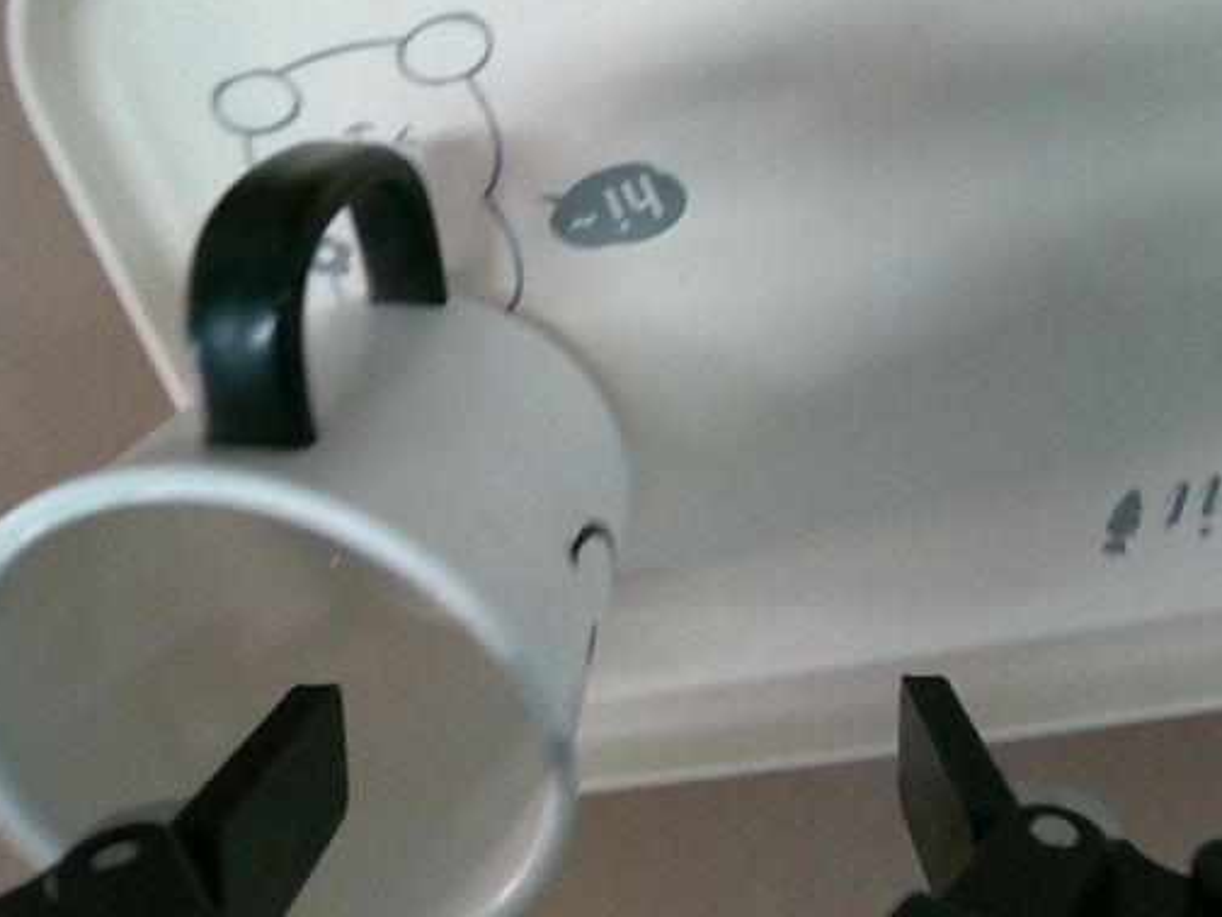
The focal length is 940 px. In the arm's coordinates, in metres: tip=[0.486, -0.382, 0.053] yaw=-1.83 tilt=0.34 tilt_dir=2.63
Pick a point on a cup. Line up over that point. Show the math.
Cup: pixel (340, 578)
Spot straight below the gripper: (661, 517)
Error right in the image ≈ -0.074 m
Error up in the image ≈ -0.012 m
Image right, in the arm's axes = (cos(yaw), sin(yaw)) = (cos(-1.83), sin(-1.83)) = (-0.256, -0.967)
Image up, in the arm's axes = (-sin(yaw), cos(yaw)) = (0.967, -0.256)
Move = error right × image right + error up × image up = -0.074 × (-0.256, -0.967) + (-0.012) × (0.967, -0.256) = (0.007, 0.075) m
Goal = tip + move = (0.486, -0.382) + (0.007, 0.075) = (0.493, -0.307) m
Distance to move = √(0.007² + 0.075²) = 0.075 m
Lined up before moving (within 0.02 m)? 0.075 ≥ 0.02, so no
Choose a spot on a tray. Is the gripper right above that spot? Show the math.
Tray: pixel (995, 117)
Spot straight below the gripper: (661, 517)
Error right in the image ≈ 0.065 m
Error up in the image ≈ 0.090 m
Image right, in the arm's axes = (cos(yaw), sin(yaw)) = (cos(-1.83), sin(-1.83)) = (-0.256, -0.967)
Image up, in the arm's axes = (-sin(yaw), cos(yaw)) = (0.967, -0.256)
Move = error right × image right + error up × image up = 0.065 × (-0.256, -0.967) + 0.090 × (0.967, -0.256) = (0.070, -0.086) m
Goal = tip + move = (0.486, -0.382) + (0.070, -0.086) = (0.556, -0.468) m
Distance to move = √(0.070² + (-0.086)²) = 0.111 m
Lined up (within 0.02 m)? 0.111 ≥ 0.02, so no
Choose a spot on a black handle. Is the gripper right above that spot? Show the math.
Black handle: pixel (292, 292)
Spot straight below the gripper: (661, 517)
Error right in the image ≈ -0.040 m
Error up in the image ≈ 0.080 m
Image right, in the arm's axes = (cos(yaw), sin(yaw)) = (cos(-1.83), sin(-1.83)) = (-0.256, -0.967)
Image up, in the arm's axes = (-sin(yaw), cos(yaw)) = (0.967, -0.256)
Move = error right × image right + error up × image up = -0.040 × (-0.256, -0.967) + 0.080 × (0.967, -0.256) = (0.088, 0.018) m
Goal = tip + move = (0.486, -0.382) + (0.088, 0.018) = (0.574, -0.364) m
Distance to move = √(0.088² + 0.018²) = 0.090 m
Lined up (within 0.02 m)? 0.090 ≥ 0.02, so no
